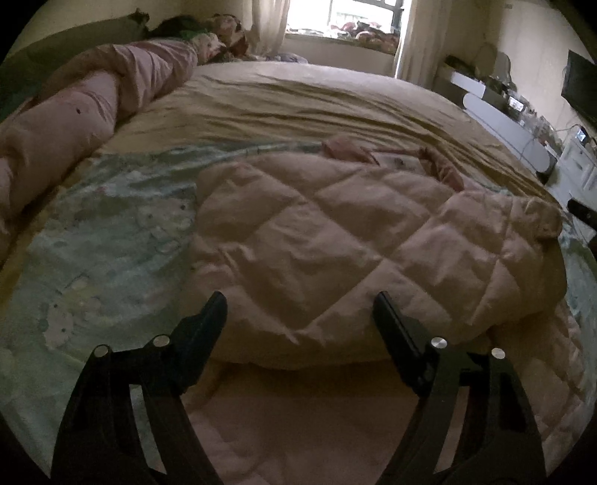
The z-distance from the camera to the bed located at [299, 101] is 54 centimetres.
The spot at [345, 72] has a depth from the camera of 99 centimetres.
The distance between the lens and the folded pink quilted jacket located at [336, 239] is 15 centimetres.
Measured from the camera, the spot at [107, 255] is 21 centimetres away.
The real-world distance between the folded pink quilted jacket located at [336, 239] and the bed located at [299, 101] is approximately 53 centimetres.
Judging by eye, the spot at [248, 378] is 13 centimetres from the camera.
The spot at [266, 309] and the spot at [107, 255] sit about 23 centimetres from each other.
